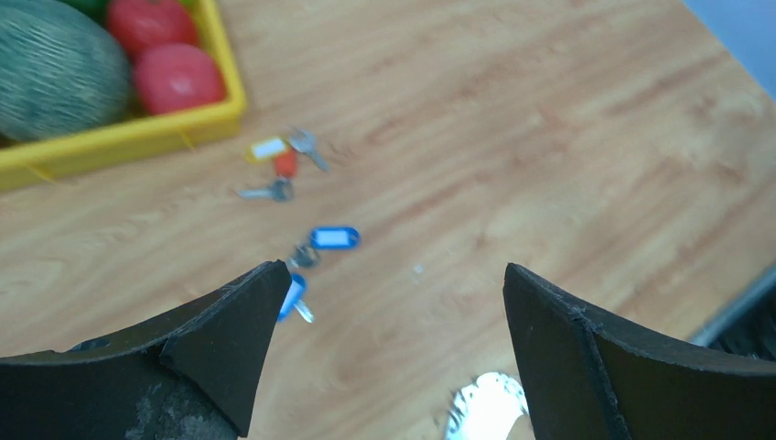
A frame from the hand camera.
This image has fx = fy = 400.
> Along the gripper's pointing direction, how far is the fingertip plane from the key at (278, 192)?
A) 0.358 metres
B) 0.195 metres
B
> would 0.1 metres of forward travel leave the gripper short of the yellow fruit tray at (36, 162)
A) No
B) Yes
B
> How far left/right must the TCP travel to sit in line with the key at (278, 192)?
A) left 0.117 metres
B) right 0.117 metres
A
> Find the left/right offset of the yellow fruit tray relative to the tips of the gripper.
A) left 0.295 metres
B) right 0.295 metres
A
